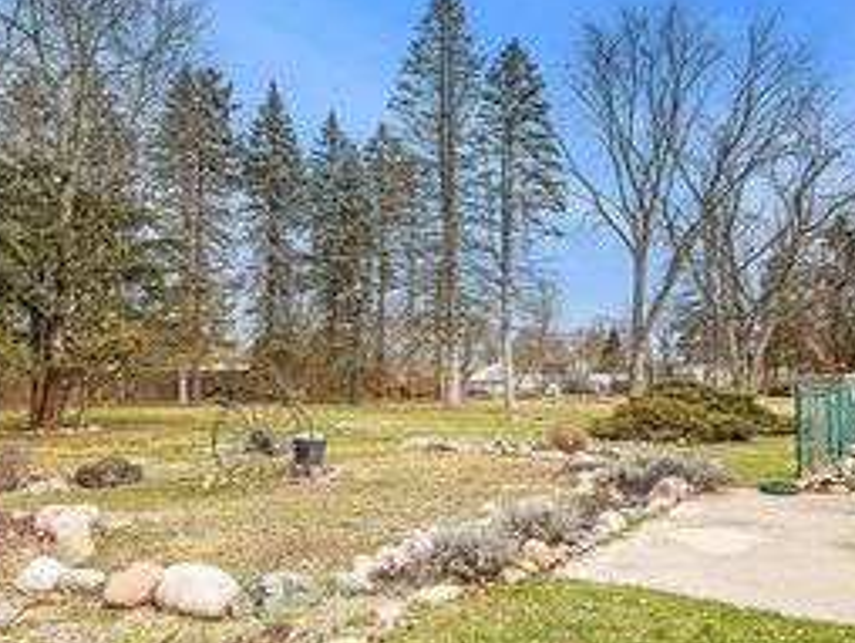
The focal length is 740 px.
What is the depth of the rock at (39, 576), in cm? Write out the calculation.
Opposite edges: (16, 574), (66, 574)
True size ≈ 31.6 cm
Size in pixels = 66 - 16 = 50 px
Distance = focal length · true size / size in pixels = 740 · 31.6 / 50 = 467.7 cm
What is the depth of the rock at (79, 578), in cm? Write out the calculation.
Opposite edges: (59, 577), (106, 581)
True size ≈ 28.7 cm
Size in pixels = √((106 - 59)² + (581 - 577)²) = 47 px
Distance = focal length · true size / size in pixels = 740 · 28.7 / 47 = 451.9 cm
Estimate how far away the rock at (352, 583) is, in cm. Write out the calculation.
Opposite edges: (325, 584), (374, 584)
True size ≈ 28.7 cm
Size in pixels = 374 - 325 = 49 px
Distance = focal length · true size / size in pixels = 740 · 28.7 / 49 = 433.4 cm
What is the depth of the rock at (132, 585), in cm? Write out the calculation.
Opposite edges: (104, 585), (158, 585)
True size ≈ 31.9 cm
Size in pixels = 158 - 104 = 54 px
Distance = focal length · true size / size in pixels = 740 · 31.9 / 54 = 437.1 cm
